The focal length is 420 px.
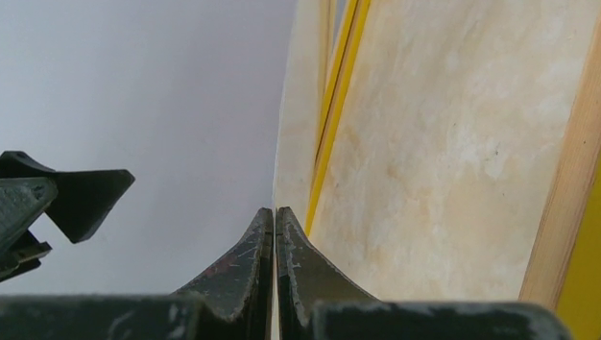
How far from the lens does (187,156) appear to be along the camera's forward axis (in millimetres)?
592

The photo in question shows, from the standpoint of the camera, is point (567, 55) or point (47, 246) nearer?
point (567, 55)

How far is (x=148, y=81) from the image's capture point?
538 millimetres

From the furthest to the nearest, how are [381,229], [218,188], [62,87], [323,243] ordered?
[218,188]
[62,87]
[323,243]
[381,229]

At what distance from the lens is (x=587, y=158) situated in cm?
12.9

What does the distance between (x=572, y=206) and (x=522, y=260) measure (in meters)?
0.046

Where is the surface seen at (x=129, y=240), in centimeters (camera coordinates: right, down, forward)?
(-27.0, 11.1, 64.7)

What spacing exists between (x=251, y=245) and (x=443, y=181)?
15.8cm

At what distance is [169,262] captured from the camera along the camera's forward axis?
0.673 meters

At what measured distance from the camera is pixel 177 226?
0.644m

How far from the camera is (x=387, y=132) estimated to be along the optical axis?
31.7cm

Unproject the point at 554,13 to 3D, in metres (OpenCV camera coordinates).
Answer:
(0.112, -0.069, 0.183)

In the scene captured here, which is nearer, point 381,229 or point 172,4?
point 381,229

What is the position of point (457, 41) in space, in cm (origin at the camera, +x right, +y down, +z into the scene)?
(9.5, -7.8, 25.2)

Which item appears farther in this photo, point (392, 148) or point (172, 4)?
point (172, 4)

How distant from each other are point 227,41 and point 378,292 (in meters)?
0.381

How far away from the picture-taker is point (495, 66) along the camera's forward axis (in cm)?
21.3

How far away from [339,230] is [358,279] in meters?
0.063

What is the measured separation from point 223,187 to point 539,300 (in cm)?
52.3

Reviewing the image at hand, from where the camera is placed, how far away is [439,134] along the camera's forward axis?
0.248m

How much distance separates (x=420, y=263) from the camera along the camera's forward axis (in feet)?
0.773

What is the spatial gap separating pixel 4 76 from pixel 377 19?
1.543 feet

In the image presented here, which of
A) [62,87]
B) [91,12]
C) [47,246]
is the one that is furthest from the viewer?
[62,87]
